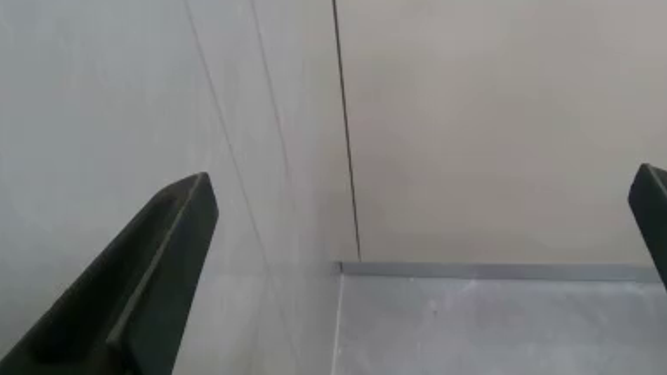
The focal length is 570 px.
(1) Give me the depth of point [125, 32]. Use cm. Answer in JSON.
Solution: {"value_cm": 19.1}
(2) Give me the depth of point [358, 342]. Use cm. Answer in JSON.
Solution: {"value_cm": 74.9}
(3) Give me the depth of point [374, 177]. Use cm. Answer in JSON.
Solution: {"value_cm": 60.4}
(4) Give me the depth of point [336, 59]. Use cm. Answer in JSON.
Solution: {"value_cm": 49.8}
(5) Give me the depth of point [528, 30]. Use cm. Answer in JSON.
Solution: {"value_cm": 46.2}
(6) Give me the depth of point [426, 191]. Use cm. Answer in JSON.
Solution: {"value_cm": 61.5}
